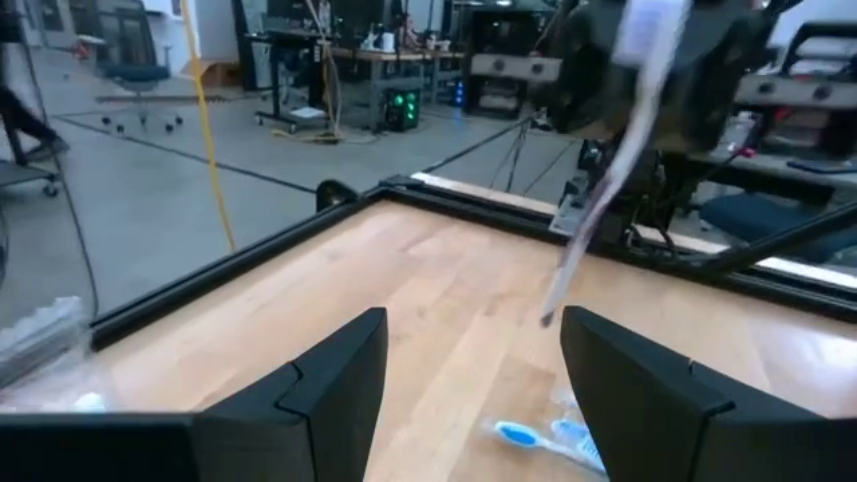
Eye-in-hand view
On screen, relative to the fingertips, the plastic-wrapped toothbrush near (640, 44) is higher.
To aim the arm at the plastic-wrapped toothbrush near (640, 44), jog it 2 in right and 3 in up.
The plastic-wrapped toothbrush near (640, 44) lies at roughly 6 in from the camera.
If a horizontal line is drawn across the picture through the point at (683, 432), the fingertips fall above it.
